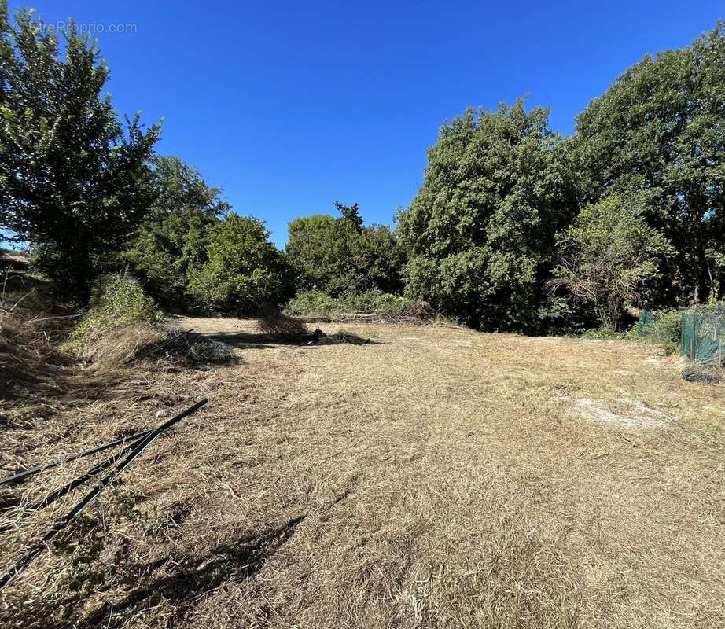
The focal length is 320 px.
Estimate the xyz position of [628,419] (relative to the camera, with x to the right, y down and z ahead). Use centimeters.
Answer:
(333, 131, 406)

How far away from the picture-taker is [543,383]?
18.2 ft

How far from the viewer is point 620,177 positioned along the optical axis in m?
13.5

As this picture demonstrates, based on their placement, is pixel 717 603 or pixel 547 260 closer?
pixel 717 603

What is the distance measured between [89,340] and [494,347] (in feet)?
30.4

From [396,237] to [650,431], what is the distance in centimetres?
1466

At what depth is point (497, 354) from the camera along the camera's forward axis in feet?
27.0

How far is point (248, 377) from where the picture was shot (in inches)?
208

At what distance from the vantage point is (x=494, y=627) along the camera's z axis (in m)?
1.55

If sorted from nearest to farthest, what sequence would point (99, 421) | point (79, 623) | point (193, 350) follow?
point (79, 623), point (99, 421), point (193, 350)

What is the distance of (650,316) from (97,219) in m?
15.4

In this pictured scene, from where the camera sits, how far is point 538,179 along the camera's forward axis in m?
12.4

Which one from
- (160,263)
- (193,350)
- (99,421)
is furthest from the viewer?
(160,263)

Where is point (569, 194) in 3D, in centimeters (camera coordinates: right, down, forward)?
(876, -507, 1371)

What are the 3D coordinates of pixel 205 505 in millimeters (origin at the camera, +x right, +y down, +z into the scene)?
(-1097, 1334, 2268)

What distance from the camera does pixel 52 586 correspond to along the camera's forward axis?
61.6 inches

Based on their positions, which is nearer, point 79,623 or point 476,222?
point 79,623

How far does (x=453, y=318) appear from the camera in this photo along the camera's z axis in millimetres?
14781

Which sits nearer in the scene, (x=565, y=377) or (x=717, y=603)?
(x=717, y=603)

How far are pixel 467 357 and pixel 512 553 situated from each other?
6.07 m

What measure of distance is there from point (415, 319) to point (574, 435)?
1135cm

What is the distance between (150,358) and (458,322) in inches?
485

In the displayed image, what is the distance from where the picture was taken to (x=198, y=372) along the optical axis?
203 inches
